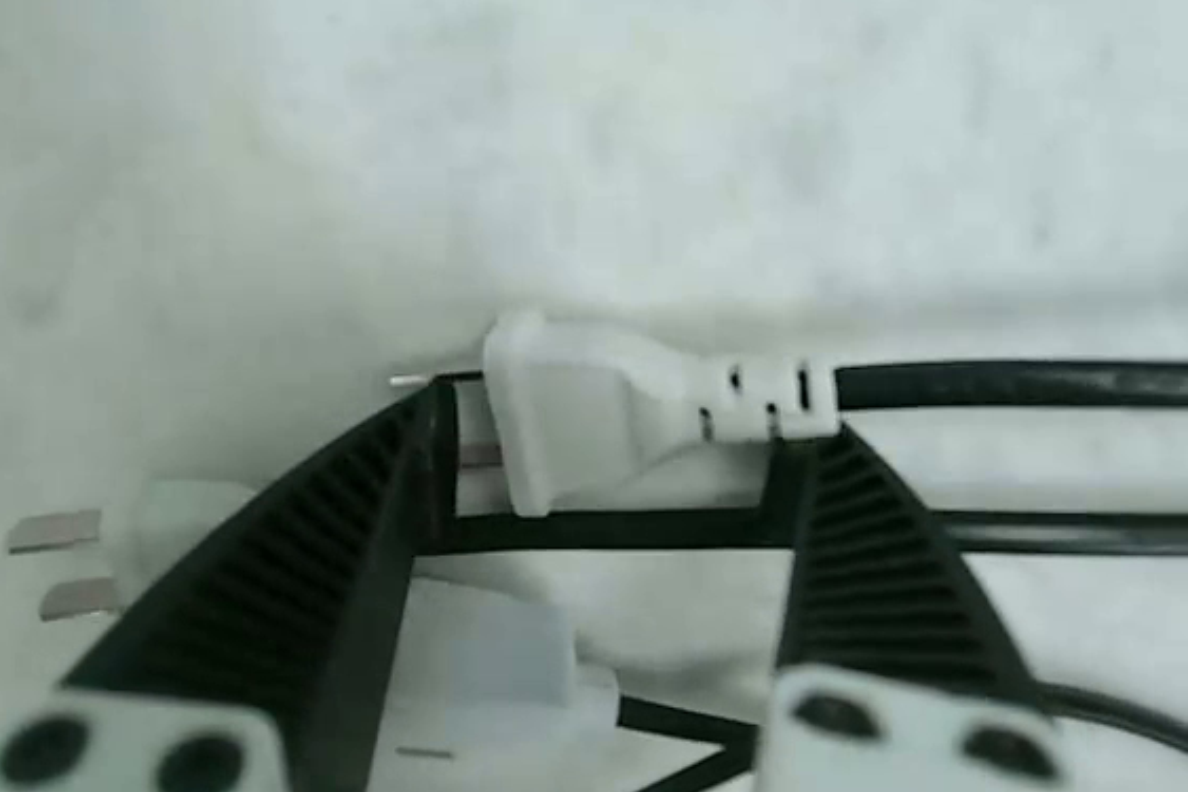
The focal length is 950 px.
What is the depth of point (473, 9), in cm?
11.7
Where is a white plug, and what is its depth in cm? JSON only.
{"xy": [594, 402], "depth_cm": 12.5}
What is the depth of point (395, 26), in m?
0.119
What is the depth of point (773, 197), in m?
0.121
